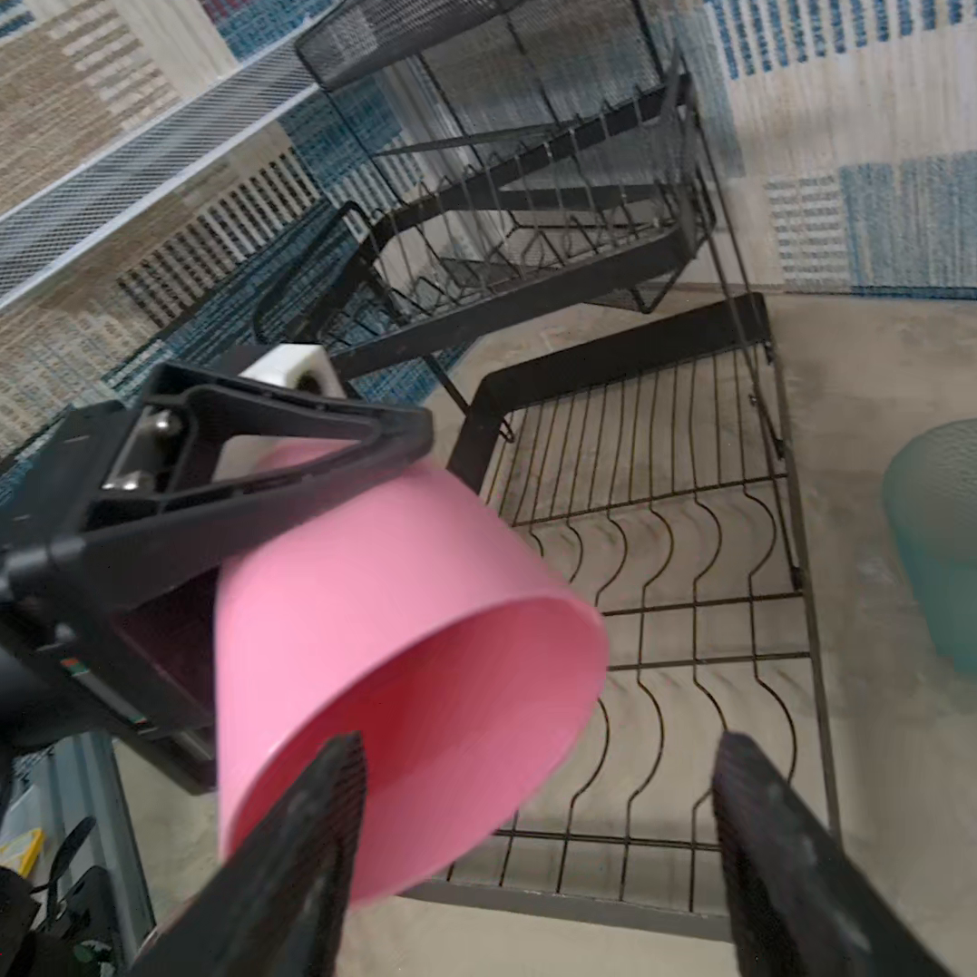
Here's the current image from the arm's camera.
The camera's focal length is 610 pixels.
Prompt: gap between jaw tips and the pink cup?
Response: Estimated at 37 millimeters.

